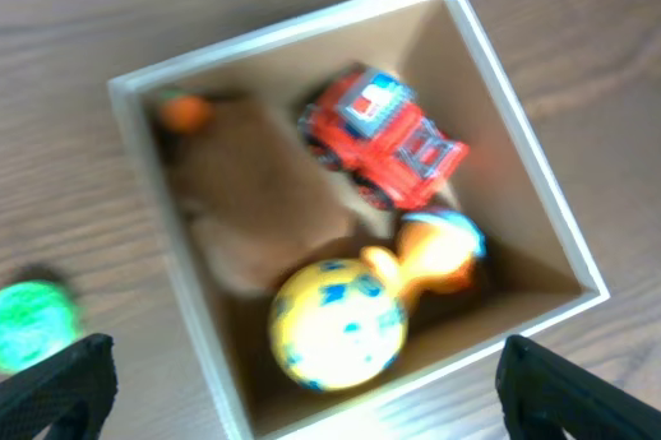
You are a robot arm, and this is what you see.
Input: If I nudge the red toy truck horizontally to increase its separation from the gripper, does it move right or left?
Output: Right
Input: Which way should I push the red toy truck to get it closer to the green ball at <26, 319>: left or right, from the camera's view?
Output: Left
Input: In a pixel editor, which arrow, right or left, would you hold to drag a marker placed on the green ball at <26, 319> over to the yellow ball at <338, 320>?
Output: Right
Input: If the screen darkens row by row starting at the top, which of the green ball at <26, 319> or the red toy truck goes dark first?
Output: The red toy truck
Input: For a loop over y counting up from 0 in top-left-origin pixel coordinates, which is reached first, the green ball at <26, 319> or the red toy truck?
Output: The red toy truck
